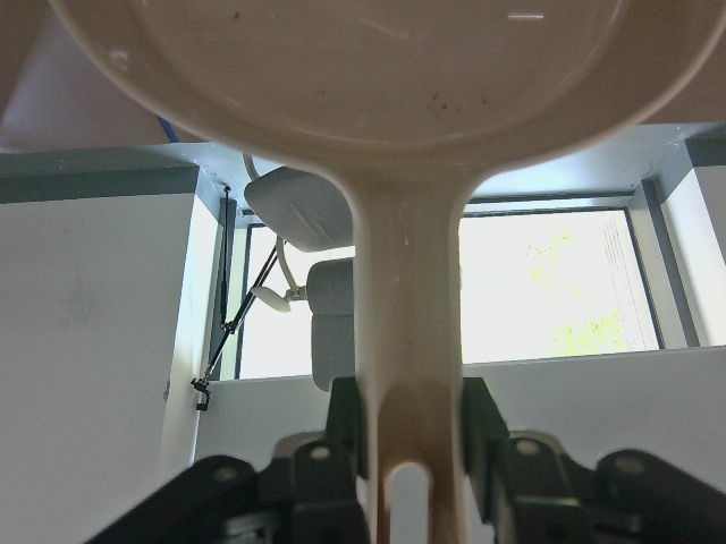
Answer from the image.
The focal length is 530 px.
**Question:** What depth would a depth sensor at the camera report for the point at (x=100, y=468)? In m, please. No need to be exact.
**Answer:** 1.5 meters.

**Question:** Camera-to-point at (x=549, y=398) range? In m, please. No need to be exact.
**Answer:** 1.7 meters.

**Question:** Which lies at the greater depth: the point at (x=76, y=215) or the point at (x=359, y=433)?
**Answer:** The point at (x=76, y=215).

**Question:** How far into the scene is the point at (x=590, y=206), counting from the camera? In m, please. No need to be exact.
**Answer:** 2.3 meters.

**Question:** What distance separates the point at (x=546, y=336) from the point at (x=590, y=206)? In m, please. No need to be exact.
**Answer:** 0.6 meters.

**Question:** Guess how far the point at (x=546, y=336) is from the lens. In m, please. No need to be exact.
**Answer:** 2.1 meters.

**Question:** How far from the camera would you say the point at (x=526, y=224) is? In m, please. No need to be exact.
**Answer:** 2.3 meters.

